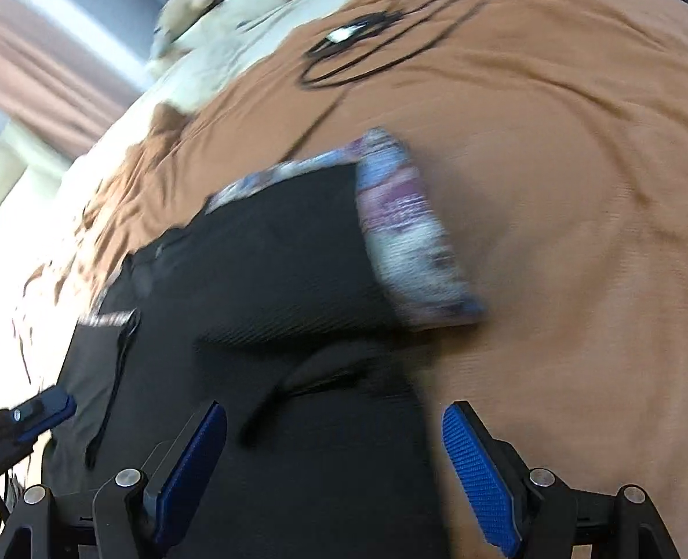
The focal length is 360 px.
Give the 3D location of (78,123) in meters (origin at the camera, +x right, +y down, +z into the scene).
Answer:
(-1.151, -0.720, 1.156)

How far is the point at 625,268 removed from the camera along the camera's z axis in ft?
0.442

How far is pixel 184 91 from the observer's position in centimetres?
75.2

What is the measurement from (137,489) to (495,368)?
145 millimetres

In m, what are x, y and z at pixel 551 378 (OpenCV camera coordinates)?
(0.090, 0.041, 0.133)

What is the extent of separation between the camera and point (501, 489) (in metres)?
0.069

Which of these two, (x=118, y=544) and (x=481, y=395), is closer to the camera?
(x=118, y=544)

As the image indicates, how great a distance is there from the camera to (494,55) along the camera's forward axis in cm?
25.4

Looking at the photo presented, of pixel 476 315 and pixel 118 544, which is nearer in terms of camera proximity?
pixel 118 544

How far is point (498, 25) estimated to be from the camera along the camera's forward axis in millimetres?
270

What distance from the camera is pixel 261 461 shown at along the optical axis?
0.517 ft

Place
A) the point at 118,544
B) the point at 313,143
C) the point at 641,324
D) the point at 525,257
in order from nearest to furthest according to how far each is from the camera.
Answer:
the point at 118,544
the point at 641,324
the point at 525,257
the point at 313,143

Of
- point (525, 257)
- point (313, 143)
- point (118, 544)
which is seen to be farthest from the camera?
point (313, 143)

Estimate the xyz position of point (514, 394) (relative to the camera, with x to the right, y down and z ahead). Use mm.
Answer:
(74, 48, 138)

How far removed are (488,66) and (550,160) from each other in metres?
0.128

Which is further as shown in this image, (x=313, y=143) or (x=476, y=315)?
(x=313, y=143)

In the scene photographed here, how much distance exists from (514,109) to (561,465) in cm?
22.8

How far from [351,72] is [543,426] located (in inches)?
15.20

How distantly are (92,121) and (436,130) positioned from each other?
1.595 m

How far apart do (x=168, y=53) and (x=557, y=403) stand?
4.977 ft

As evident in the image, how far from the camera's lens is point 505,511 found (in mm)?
63

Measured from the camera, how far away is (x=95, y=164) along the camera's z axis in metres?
0.917

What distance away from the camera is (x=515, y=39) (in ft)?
0.813
